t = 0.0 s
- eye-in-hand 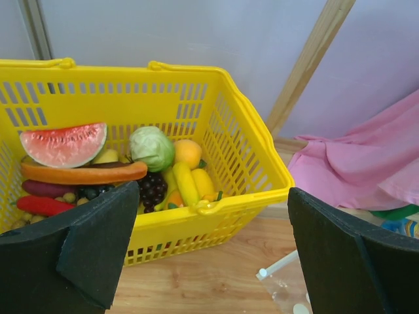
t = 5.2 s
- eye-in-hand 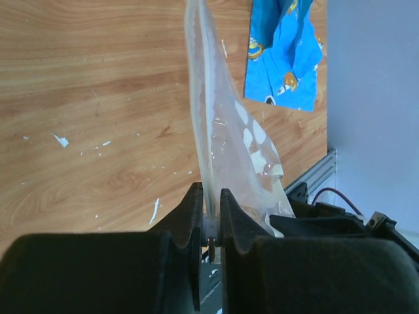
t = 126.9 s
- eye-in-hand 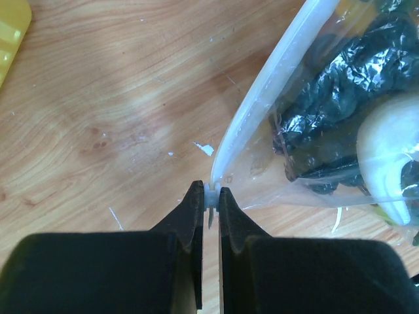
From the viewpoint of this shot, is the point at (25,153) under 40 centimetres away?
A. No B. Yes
B.
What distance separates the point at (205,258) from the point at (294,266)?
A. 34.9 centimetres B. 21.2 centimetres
B.
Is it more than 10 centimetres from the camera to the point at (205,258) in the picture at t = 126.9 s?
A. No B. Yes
B.
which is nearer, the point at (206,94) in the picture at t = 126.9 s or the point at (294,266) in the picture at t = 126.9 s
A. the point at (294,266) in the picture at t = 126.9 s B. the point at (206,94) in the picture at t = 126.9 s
A.
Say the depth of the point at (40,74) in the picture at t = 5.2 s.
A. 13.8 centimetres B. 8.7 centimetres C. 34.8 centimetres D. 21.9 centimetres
D.
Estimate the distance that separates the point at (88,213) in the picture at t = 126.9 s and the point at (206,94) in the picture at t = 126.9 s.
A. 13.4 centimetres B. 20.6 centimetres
A.
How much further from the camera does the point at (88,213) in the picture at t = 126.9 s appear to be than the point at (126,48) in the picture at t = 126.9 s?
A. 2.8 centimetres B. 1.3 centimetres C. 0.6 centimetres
A.
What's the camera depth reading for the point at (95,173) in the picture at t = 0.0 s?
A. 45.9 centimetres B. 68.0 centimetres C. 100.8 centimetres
A.
